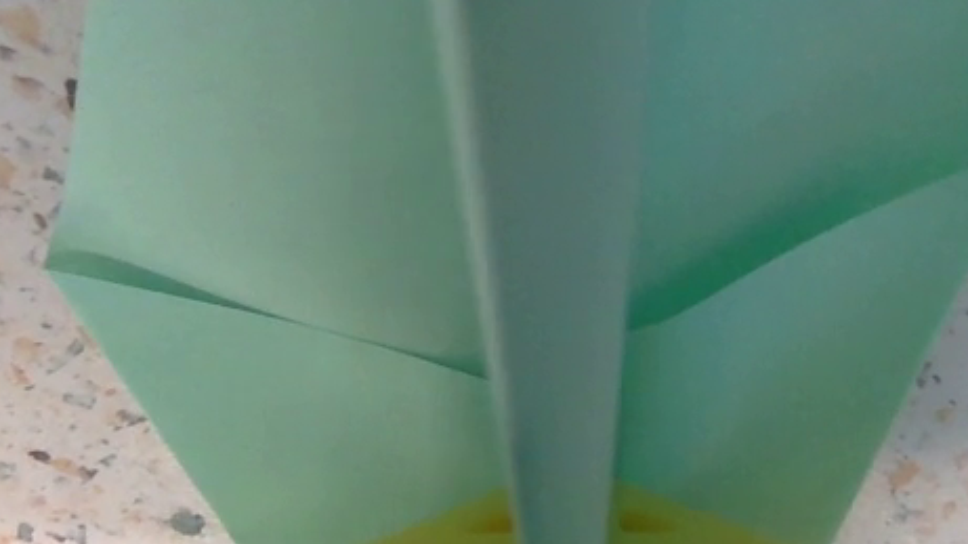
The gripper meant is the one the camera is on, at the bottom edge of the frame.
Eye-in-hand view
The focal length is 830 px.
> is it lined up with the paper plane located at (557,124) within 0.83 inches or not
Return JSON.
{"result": false}
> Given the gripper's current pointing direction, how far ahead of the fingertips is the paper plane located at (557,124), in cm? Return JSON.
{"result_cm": 0.7}
